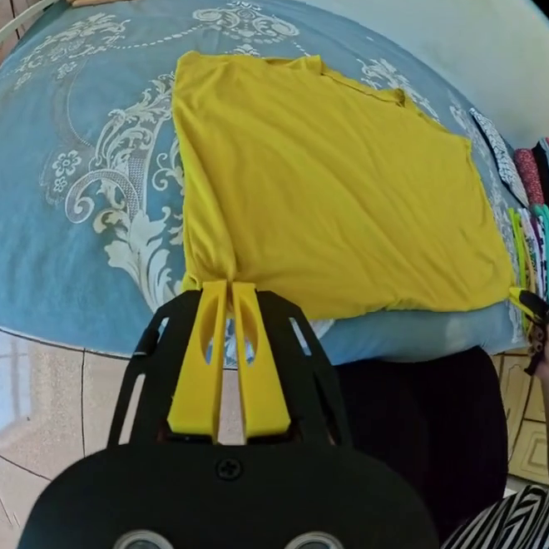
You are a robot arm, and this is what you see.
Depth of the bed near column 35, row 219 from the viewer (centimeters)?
15.6
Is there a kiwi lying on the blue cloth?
No
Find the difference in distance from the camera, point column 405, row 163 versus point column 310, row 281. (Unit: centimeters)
11.0
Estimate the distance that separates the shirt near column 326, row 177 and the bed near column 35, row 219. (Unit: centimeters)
33.7
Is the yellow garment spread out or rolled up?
Spread out
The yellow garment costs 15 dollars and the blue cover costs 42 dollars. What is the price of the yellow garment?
15 dollars
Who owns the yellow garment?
The photo can't show who owns the yellow garment.
